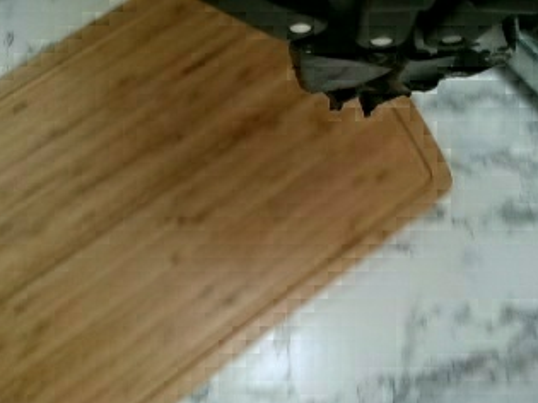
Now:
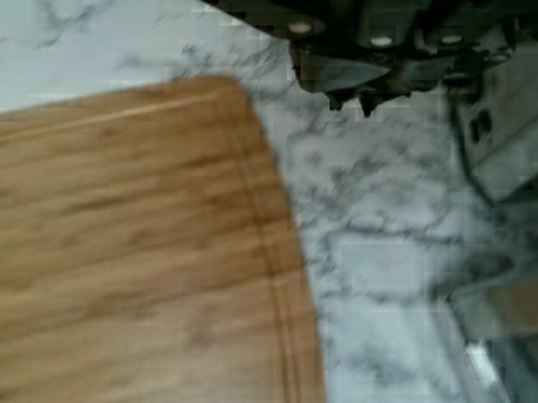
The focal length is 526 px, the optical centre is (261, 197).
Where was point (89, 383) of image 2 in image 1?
[258, 187]
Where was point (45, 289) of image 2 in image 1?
[192, 138]
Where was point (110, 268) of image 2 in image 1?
[232, 107]
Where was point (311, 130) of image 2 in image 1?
out of view
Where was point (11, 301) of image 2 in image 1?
[171, 155]
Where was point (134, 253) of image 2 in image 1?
[245, 90]
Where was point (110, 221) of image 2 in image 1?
[215, 74]
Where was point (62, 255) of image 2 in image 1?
[192, 110]
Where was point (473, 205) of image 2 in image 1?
out of view
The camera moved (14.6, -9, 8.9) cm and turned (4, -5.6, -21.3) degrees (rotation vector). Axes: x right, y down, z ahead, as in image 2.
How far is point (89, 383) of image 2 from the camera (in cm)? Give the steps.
In image 1: (258, 187)
Lens distortion: small
Without the rotation = (258, 187) rotated by (-4, 5.6, 21.3) degrees = (305, 232)
Disparity in x = 305 - 89 = 216 px
Pixels from centre = 305 - 261 = 44 px
Depth = (focal length * move right - pixels from centre * move ahead) / disparity = (526 * 14.6 - 44 * 8.9) / 216 = (7679.6 - 391.6) / 216 = 7288 / 216 = 33.7 cm
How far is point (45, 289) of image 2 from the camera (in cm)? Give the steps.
In image 1: (192, 138)
Lens distortion: small
Without the rotation = (192, 138) rotated by (-4, 5.6, 21.3) degrees = (262, 163)
Disparity in x = 262 - 45 = 217 px
Pixels from centre = 262 - 261 = 1 px
Depth = (focal length * move right - pixels from centre * move ahead) / disparity = (526 * 14.6 - 1 * 8.9) / 217 = (7679.6 - 8.9) / 217 = 7670.7 / 217 = 35.3 cm
